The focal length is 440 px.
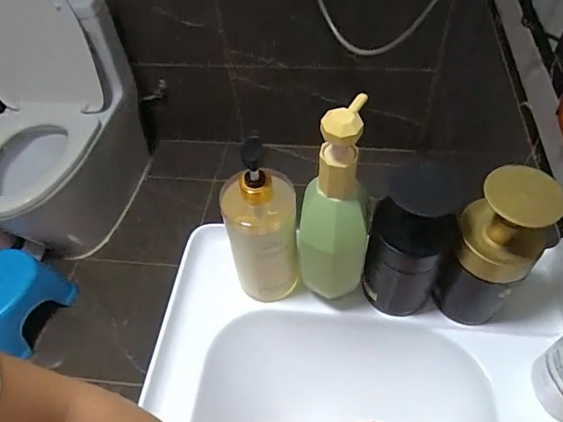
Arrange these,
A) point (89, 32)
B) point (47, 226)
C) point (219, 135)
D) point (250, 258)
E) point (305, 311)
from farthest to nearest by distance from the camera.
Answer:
point (219, 135), point (47, 226), point (89, 32), point (305, 311), point (250, 258)

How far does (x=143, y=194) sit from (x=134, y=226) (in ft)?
0.498

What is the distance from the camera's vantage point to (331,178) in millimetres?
383

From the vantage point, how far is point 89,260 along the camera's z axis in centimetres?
163.5

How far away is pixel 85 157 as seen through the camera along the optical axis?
63.42 inches

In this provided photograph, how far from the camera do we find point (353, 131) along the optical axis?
0.335 m

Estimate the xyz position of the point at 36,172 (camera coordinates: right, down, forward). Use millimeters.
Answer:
(-861, -136, 1586)

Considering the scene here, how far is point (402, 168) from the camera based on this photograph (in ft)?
2.469

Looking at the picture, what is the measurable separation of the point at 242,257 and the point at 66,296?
1.235m

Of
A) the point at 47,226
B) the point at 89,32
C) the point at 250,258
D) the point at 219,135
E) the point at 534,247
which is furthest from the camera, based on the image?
the point at 219,135

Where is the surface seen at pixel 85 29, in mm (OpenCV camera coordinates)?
(-639, -593, 1461)

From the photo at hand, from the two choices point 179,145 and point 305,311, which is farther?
point 179,145

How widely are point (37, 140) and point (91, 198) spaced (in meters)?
0.263

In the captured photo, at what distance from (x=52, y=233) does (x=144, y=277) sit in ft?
1.176

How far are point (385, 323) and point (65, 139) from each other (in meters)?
1.431

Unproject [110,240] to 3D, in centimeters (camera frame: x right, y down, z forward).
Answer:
(-63.3, 10.9, 166.2)

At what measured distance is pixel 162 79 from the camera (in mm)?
1768

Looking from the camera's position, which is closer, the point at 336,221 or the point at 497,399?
the point at 336,221

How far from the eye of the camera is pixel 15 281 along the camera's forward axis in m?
1.424

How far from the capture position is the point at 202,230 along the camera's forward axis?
2.004 ft

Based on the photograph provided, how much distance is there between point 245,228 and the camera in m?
0.438

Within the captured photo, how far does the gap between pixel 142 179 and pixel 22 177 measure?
401 millimetres
